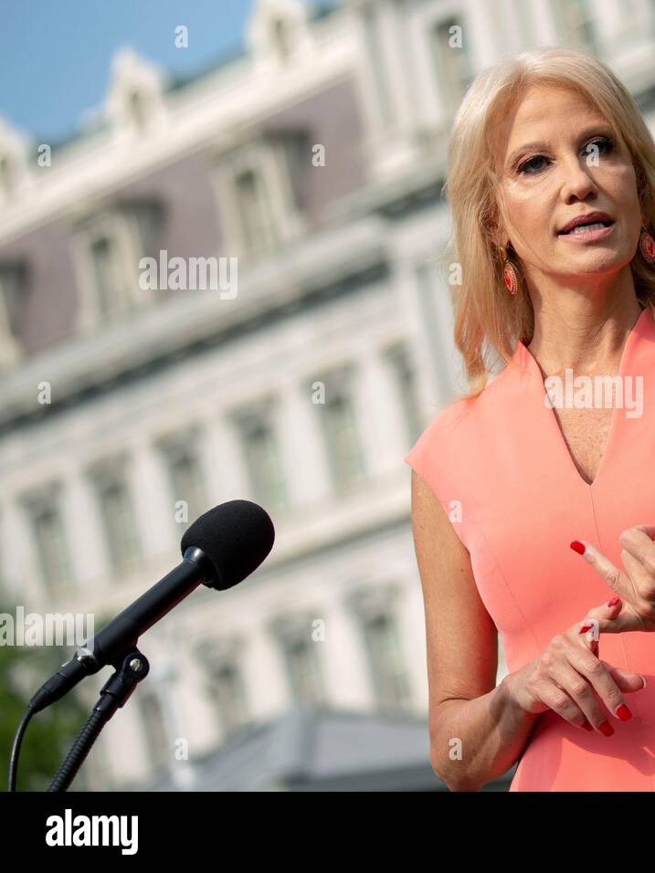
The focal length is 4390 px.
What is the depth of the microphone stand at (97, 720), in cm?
547.7
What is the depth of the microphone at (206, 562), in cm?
579.7
